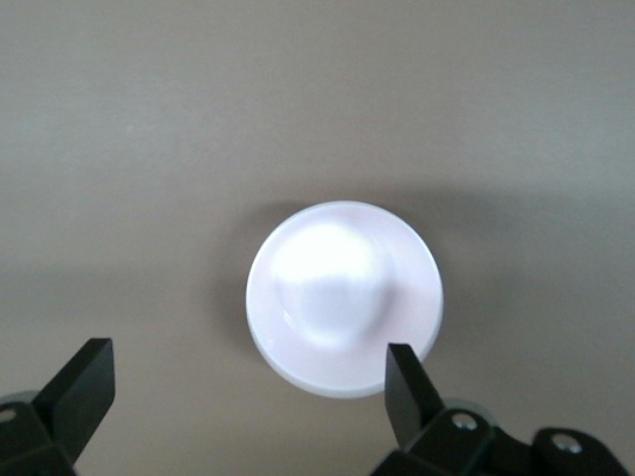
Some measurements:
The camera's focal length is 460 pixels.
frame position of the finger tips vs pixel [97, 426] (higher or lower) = higher
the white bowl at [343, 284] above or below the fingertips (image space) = above
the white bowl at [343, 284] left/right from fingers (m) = right 0.053
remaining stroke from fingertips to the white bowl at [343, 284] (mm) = 149
